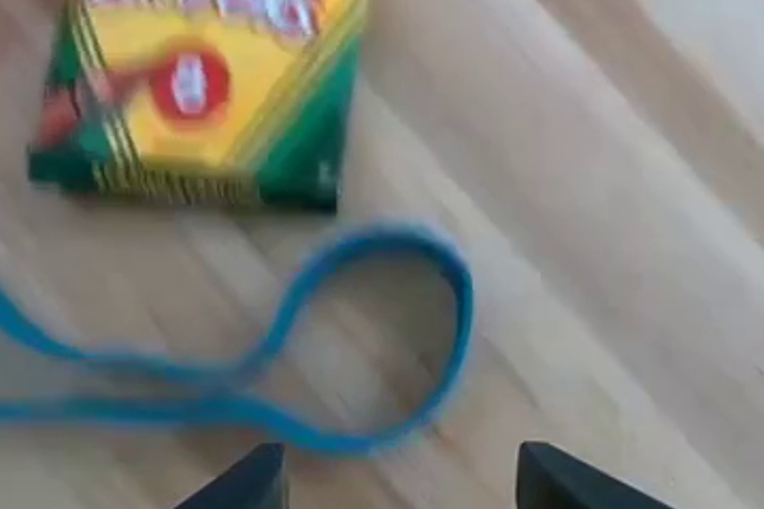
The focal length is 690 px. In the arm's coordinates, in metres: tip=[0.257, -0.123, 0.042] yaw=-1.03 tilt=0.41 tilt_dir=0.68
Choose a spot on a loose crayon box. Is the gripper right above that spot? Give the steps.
Loose crayon box: pixel (211, 73)
Spot straight below the gripper: (410, 442)
Offset right in the image ≈ -0.042 m
Offset up in the image ≈ 0.078 m
Image right, in the arm's axes = (cos(yaw), sin(yaw)) = (cos(-1.03), sin(-1.03)) = (0.515, -0.857)
Image up, in the arm's axes = (-sin(yaw), cos(yaw)) = (0.857, 0.515)
Move = offset right × image right + offset up × image up = -0.042 × (0.515, -0.857) + 0.078 × (0.857, 0.515) = (0.045, 0.076) m
Target = tip + move = (0.257, -0.123) + (0.045, 0.076) = (0.302, -0.047) m
Distance to move = √(0.045² + 0.076²) = 0.088 m
Lined up (within 0.02 m)? 0.088 ≥ 0.02, so no
